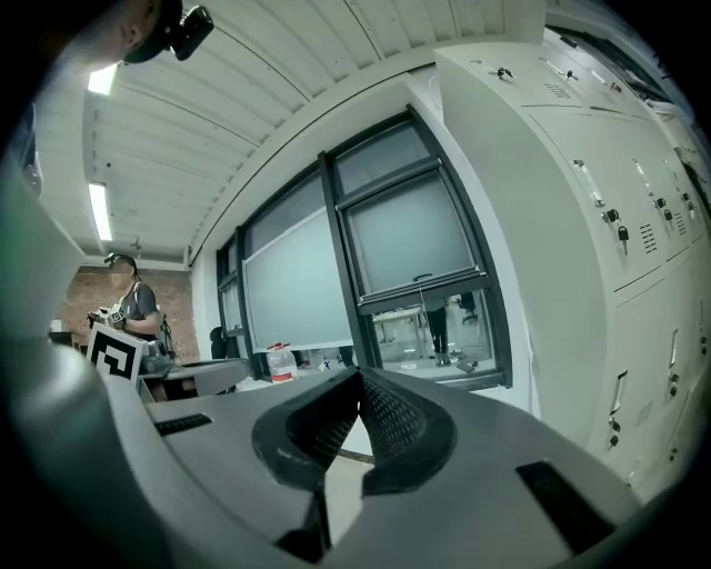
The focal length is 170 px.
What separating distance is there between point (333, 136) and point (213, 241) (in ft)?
8.293

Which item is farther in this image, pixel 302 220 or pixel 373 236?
pixel 302 220

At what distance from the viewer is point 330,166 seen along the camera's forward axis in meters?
1.412

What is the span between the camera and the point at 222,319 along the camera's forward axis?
2301mm

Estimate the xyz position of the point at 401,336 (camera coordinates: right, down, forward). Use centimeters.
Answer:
(32.5, 38.3, 120.5)

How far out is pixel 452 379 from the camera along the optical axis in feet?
3.098

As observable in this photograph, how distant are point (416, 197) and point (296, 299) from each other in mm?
1346

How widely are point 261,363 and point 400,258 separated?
6.870ft

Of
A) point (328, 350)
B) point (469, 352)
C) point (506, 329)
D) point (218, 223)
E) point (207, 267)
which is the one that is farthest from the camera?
point (207, 267)

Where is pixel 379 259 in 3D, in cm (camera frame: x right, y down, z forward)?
(15.3, -18.2, 119.1)

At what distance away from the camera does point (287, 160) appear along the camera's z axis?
140.0 centimetres

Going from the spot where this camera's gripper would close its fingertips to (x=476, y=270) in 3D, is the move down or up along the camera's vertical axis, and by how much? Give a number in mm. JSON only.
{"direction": "up", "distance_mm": 133}

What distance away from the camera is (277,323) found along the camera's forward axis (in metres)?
1.692

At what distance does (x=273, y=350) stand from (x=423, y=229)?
1.592 m

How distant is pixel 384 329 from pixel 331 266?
661 mm

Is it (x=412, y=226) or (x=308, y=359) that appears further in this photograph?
(x=308, y=359)

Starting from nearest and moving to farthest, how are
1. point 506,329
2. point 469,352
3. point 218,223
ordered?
point 506,329 < point 469,352 < point 218,223

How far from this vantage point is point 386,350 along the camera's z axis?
1249 mm

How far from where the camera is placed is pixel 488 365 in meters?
0.922

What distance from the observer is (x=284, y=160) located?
1397 mm

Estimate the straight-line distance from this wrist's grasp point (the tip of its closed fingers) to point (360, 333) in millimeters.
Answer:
1053

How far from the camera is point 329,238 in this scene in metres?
1.390

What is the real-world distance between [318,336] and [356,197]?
1.178 metres

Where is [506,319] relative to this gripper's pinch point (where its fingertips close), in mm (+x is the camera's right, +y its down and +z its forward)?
(788, 130, 604)

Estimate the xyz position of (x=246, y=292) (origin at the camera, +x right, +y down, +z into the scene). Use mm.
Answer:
(-1486, 106, 1993)

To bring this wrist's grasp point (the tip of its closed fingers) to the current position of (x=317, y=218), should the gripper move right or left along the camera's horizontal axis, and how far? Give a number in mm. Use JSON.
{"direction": "left", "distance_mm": 371}

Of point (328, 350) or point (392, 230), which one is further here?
point (328, 350)
